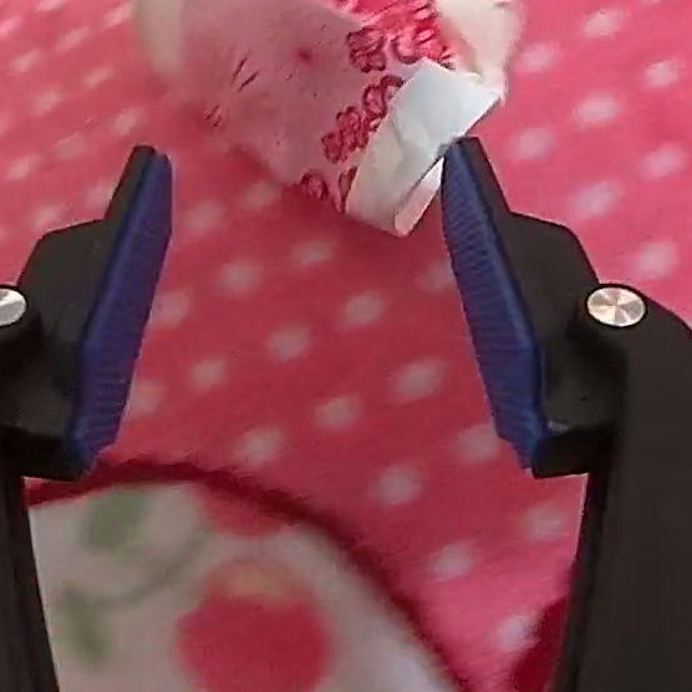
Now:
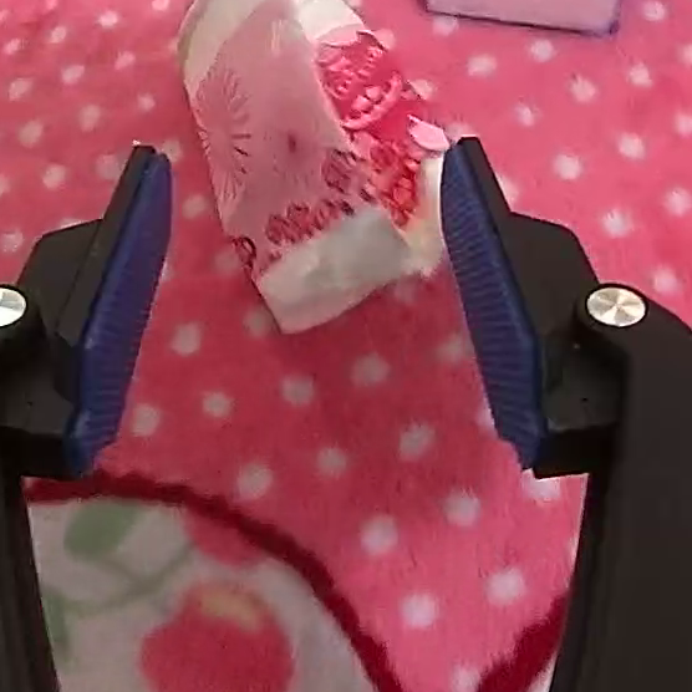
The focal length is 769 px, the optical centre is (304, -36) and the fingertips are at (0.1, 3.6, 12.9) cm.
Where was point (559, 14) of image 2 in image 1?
out of view
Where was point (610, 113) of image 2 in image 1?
out of view
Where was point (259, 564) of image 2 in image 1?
[277, 532]
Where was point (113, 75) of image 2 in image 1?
[65, 55]
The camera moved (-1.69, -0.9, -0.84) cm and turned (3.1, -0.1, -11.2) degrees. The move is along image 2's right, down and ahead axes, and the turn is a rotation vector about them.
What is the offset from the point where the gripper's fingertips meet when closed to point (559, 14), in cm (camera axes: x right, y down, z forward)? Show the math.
Match in image 1: out of view, so can't triangulate
Estimated depth ≈ 18.9 cm
Right of the camera ≈ 6.5 cm
Down from the camera ≈ 1.3 cm
From the fingertips = (right, down, depth) − fingertips = (6.5, 1.3, 18.9) − (0.1, 3.6, 12.9) = (6.4, -2.3, 6.0) cm
Between the fingers? no
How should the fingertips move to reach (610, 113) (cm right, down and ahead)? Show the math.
Match in image 1: out of view, so can't triangulate
Estimated depth ≈ 17.7 cm
Right of the camera ≈ 7.6 cm
Down from the camera ≈ 3.7 cm
From the fingertips = (right, down, depth) − fingertips = (7.6, 3.7, 17.7) − (0.1, 3.6, 12.9) = (7.5, 0.1, 4.8) cm
Between the fingers? no
